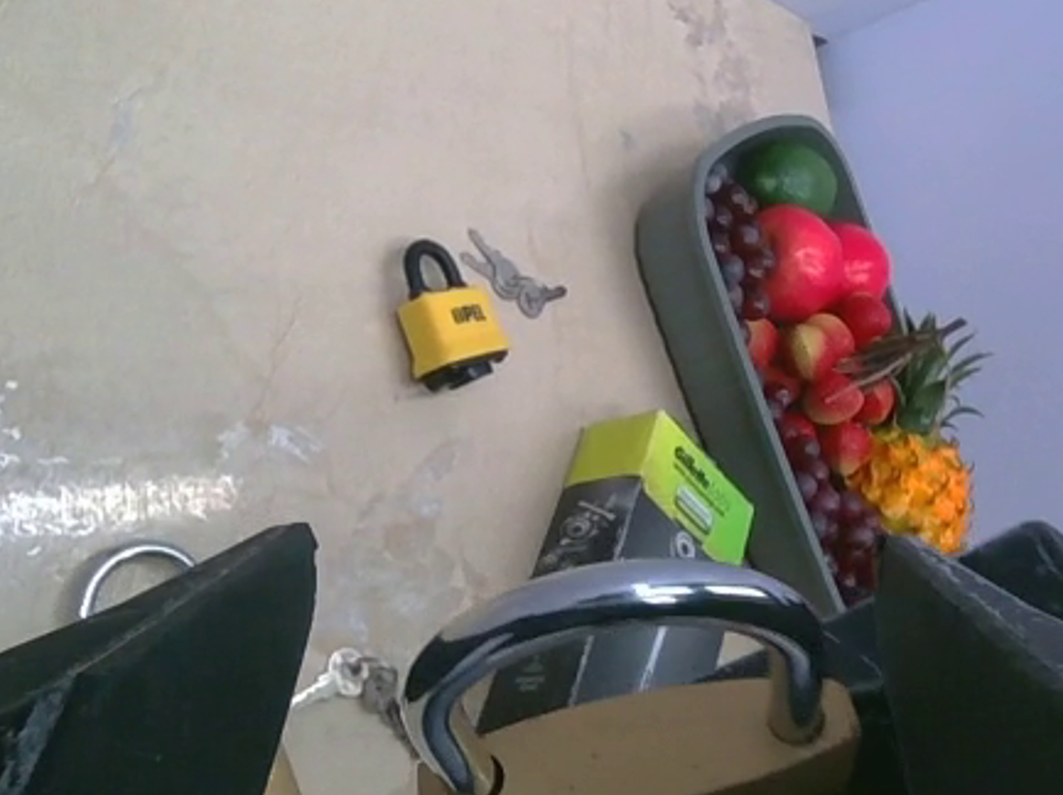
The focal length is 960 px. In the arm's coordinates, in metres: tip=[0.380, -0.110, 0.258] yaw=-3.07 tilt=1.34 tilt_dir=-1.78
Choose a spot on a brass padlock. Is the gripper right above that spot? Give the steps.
Brass padlock: pixel (661, 766)
Spot straight below the gripper: (7, 653)
Error right in the picture ≈ 0.023 m
Error up in the picture ≈ -0.033 m
Picture right, in the arm's axes = (cos(yaw), sin(yaw)) = (cos(-3.07), sin(-3.07)) = (-0.997, -0.072)
Picture up, in the arm's axes = (-sin(yaw), cos(yaw)) = (0.072, -0.997)
Move = error right · picture right + error up · picture up = 0.023 · (-0.997, -0.072) + (-0.033) · (0.072, -0.997) = (-0.025, 0.031) m
New position = tip + move = (0.380, -0.110) + (-0.025, 0.031) = (0.355, -0.079) m
Distance to move = √((-0.025)² + 0.031²) = 0.040 m
Lined up (within 0.02 m)? 0.040 ≥ 0.02, so no
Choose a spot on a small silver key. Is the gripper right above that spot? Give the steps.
Small silver key: pixel (344, 673)
Spot straight below the gripper: (7, 653)
Error right in the picture ≈ 0.123 m
Error up in the picture ≈ 0.002 m
Picture right, in the arm's axes = (cos(yaw), sin(yaw)) = (cos(-3.07), sin(-3.07)) = (-0.997, -0.072)
Picture up, in the arm's axes = (-sin(yaw), cos(yaw)) = (0.072, -0.997)
Move = error right · picture right + error up · picture up = 0.123 · (-0.997, -0.072) + 0.002 · (0.072, -0.997) = (-0.122, -0.011) m
New position = tip + move = (0.380, -0.110) + (-0.122, -0.011) = (0.258, -0.121) m
Distance to move = √((-0.122)² + (-0.011)²) = 0.122 m
Lined up (within 0.02 m)? 0.122 ≥ 0.02, so no
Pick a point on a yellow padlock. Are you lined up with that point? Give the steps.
Yellow padlock: pixel (455, 332)
Spot straight below the gripper: (7, 653)
Error right in the picture ≈ 0.141 m
Error up in the picture ≈ 0.149 m
Picture right, in the arm's axes = (cos(yaw), sin(yaw)) = (cos(-3.07), sin(-3.07)) = (-0.997, -0.072)
Picture up, in the arm's axes = (-sin(yaw), cos(yaw)) = (0.072, -0.997)
Move = error right · picture right + error up · picture up = 0.141 · (-0.997, -0.072) + 0.149 · (0.072, -0.997) = (-0.130, -0.159) m
New position = tip + move = (0.380, -0.110) + (-0.130, -0.159) = (0.250, -0.269) m
Distance to move = √((-0.130)² + (-0.159)²) = 0.205 m
Lined up (within 0.02 m)? 0.205 ≥ 0.02, so no
